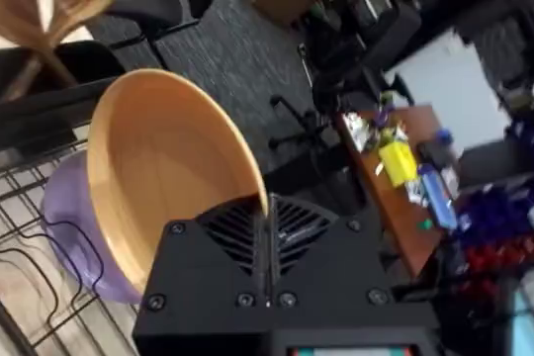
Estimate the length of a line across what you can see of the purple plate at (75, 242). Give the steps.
Real size ≈ 15.4 cm
Edges: (56, 169), (107, 300)
Size in the image = sqrt((107 - 56)^2 + (300 - 169)^2) = 141 px
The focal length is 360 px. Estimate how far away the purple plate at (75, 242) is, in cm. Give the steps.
Distance from the camera = focal length * real size / size in the image = 360 * 15.4 / 141 = 39.3 cm
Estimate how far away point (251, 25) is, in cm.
299.3
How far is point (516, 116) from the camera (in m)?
2.695
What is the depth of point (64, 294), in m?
0.402
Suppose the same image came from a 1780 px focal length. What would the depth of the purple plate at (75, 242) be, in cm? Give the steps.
Distance from the camera = focal length * real size / size in the image = 1780 * 15.4 / 141 = 194.4 cm
